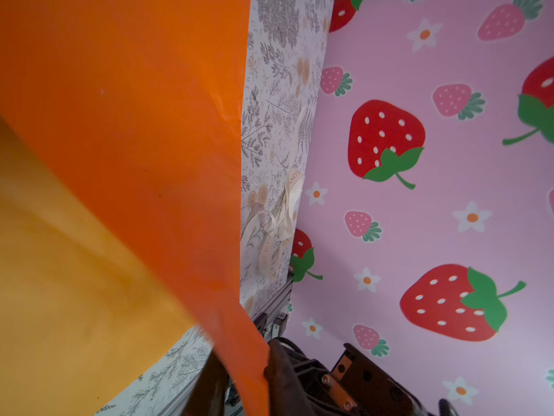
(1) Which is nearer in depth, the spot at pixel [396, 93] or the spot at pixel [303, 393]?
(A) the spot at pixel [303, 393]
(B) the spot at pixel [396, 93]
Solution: A
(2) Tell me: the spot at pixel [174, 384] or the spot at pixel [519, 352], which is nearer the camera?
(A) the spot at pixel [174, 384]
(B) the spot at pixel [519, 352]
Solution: A
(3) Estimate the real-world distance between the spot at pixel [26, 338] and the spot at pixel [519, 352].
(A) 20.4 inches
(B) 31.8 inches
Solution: B
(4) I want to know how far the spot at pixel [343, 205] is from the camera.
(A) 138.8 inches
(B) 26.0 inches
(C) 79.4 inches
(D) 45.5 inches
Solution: B
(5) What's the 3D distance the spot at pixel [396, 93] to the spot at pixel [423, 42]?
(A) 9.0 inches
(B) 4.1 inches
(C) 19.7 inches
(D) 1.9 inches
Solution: B
